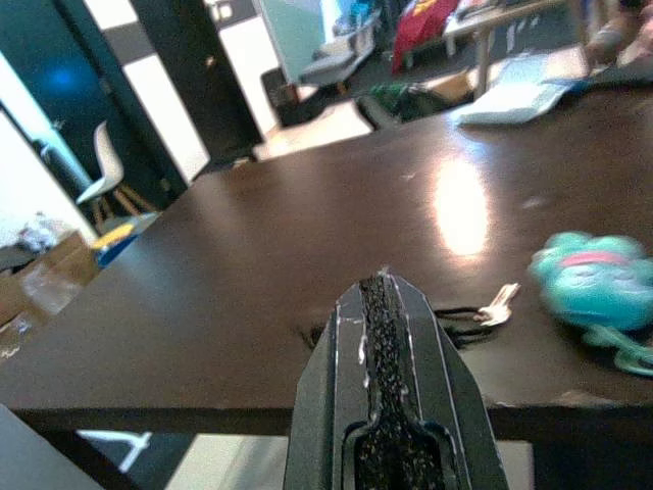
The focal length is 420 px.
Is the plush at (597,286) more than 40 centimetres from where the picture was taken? no
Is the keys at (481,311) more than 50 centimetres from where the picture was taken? no
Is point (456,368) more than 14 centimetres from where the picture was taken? no
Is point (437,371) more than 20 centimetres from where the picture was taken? no
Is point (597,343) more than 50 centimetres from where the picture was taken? no
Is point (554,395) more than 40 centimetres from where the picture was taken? no
